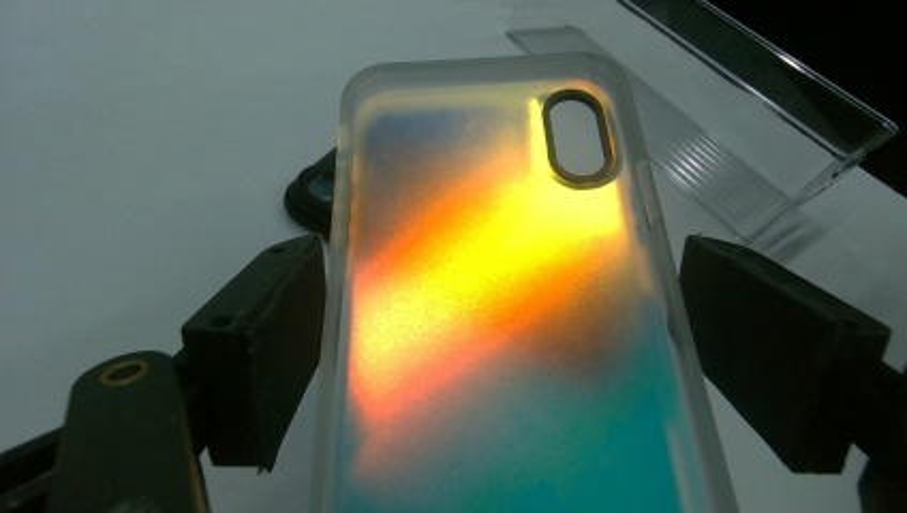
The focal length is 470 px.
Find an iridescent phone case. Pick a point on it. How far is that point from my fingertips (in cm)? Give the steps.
Where the fingertips would meet: at (495, 265), depth ≈ 11.2 cm
Iridescent phone case: at (514, 400), depth ≈ 7.8 cm
Forward = object depth − fingertip depth = 7.8 − 11.2 = -3.4 cm
Right of the fingertips ≈ 0.0 cm
Down from the fingertips ≈ 2.2 cm
Straight-line distance = √(forward² + right² + down²) = √((-3.4)² + 0.0² + 2.2²) = 4.0 cm
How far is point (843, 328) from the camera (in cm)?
6.5
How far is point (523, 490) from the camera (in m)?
0.072
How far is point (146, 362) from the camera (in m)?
0.067
